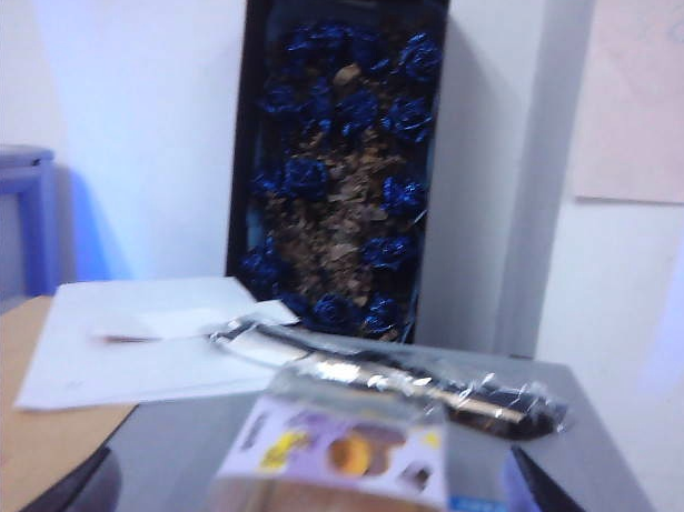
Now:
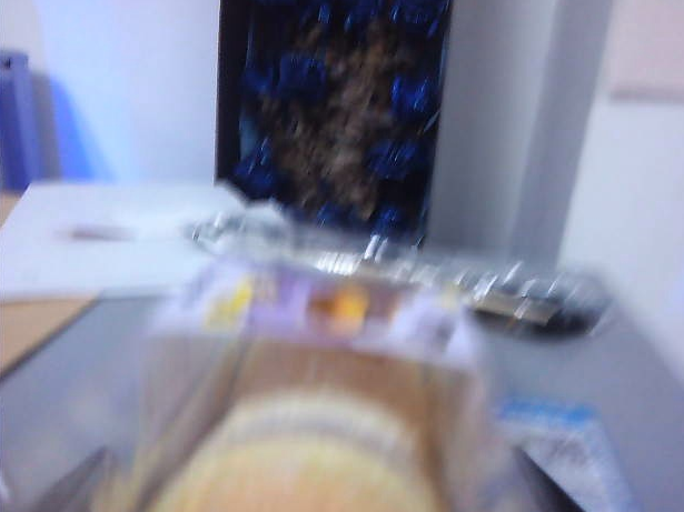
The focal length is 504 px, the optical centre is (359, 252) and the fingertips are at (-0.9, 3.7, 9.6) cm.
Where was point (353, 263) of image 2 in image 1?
[356, 372]
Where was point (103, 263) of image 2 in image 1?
[136, 369]
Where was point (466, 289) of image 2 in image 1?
[451, 393]
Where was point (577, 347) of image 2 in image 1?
[546, 444]
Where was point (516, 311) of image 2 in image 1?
[493, 411]
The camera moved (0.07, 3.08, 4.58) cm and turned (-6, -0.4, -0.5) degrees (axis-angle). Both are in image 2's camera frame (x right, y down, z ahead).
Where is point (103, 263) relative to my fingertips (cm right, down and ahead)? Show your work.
Same point in image 1: (136, 369)
Lens distortion: small
Corrected for the turn = (136, 369) rotated by (6, 0.4, 0.5) degrees = (143, 312)
Shift in y = 312 − 263 = 49 px
Pixels from centre = 312 − 252 = 60 px
Depth = (focal length × move down − pixels from centre × move ahead) ÷ shift = (504 × 3.08 − 60 × 4.58) ÷ 49 = (1552.32 − 274.8) ÷ 49 = 1277.52 ÷ 49 = 26.1 cm
Right of the camera ≈ -13.1 cm
Down from the camera ≈ 0.6 cm
From the fingertips = (right, down, depth) − fingertips = (-13.1, 0.6, 26.1) − (-0.9, 3.7, 9.6) = (-12.2, -3.1, 16.5) cm
Between the fingers? no
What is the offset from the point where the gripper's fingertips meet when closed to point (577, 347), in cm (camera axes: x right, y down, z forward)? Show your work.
Same point in image 1: (546, 444)
Lens distortion: small
Corrected for the turn = (546, 444) rotated by (6, 0.4, 0.5) degrees = (542, 388)
Shift in y = 388 − 347 = 41 px
Pixels from centre = 388 − 252 = 136 px
Depth = (focal length × move down − pixels from centre × move ahead) ÷ shift = (504 × 3.08 − 136 × 4.58) ÷ 41 = (1552.32 − 622.88) ÷ 41 = 929.44 ÷ 41 = 22.7 cm
Right of the camera = (x − centre x) × depth ÷ focal length = (577 − 359) × 22.7 ÷ 504 = 9.8 cm
Down from the camera = (y − centre y) × depth ÷ focal length = (347 − 252) × 22.7 ÷ 504 = 4.3 cm
From the fingertips = (right, down, depth) − fingertips = (9.8, 4.3, 22.7) − (-0.9, 3.7, 9.6) = (10.7, 0.6, 13.1) cm
Between the fingers? no
